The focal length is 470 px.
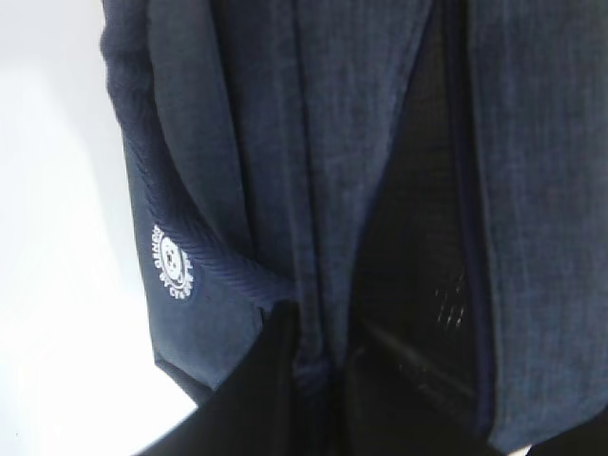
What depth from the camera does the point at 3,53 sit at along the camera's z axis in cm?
31.9

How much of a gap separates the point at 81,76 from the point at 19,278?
15.7 cm

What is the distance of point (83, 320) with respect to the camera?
357 millimetres

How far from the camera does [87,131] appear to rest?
1.086ft

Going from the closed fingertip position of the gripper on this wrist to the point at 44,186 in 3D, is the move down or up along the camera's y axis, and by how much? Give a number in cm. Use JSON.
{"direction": "up", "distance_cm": 5.4}

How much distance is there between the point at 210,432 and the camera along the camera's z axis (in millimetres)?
66

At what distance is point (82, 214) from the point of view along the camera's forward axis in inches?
13.49

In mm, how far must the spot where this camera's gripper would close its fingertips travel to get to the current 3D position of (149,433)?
317

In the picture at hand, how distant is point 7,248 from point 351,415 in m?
0.36

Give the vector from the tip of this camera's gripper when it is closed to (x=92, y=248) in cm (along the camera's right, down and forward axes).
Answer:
(-15.9, -0.9, 22.8)

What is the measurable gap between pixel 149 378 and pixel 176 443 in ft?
1.10

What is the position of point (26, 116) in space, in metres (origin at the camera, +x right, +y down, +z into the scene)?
(-0.194, -0.067, 0.328)

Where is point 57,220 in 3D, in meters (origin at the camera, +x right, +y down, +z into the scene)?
(-0.180, 0.006, 0.343)

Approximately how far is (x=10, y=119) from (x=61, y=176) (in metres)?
0.05

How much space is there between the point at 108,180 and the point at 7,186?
7.3cm

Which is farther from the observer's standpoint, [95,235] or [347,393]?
[95,235]

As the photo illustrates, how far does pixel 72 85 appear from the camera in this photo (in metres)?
0.32

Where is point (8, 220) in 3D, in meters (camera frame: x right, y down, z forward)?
(-0.215, 0.006, 0.343)

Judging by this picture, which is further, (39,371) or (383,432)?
(39,371)

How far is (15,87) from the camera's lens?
12.76 inches

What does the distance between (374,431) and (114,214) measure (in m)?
0.32

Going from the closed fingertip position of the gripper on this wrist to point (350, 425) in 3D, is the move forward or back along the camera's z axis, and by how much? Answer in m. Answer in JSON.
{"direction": "back", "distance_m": 0.051}

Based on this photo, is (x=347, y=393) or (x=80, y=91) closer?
(x=347, y=393)

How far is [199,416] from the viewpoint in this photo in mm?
72

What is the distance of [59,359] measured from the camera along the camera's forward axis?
1.189 feet
